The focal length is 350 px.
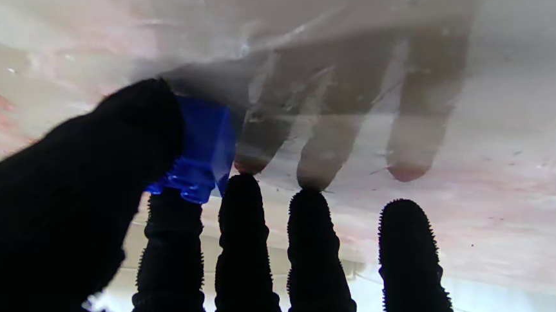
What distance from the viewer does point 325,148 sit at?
120mm

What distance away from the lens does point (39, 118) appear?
0.463ft

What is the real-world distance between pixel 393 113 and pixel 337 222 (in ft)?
0.417

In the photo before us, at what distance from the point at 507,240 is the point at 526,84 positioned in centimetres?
13.2

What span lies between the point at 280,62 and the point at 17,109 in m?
0.123

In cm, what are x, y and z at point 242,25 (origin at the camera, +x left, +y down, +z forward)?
(0.8, -2.7, 7.2)

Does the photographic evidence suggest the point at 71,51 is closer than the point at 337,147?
Yes

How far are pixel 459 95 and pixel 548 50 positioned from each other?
1.8 cm

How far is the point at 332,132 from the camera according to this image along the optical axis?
10.9 cm

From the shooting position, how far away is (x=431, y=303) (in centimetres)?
11.8

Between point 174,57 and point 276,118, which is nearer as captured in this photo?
point 174,57

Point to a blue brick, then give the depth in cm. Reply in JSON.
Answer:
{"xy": [203, 149], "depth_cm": 10.9}

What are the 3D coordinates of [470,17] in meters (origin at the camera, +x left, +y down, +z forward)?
(-0.032, -0.023, 0.063)

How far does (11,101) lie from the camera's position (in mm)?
130

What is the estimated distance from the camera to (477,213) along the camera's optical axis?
153 mm

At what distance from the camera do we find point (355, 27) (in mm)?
68

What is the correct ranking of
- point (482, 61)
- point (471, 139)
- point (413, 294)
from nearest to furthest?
point (482, 61) → point (471, 139) → point (413, 294)

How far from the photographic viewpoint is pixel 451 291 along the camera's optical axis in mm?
308
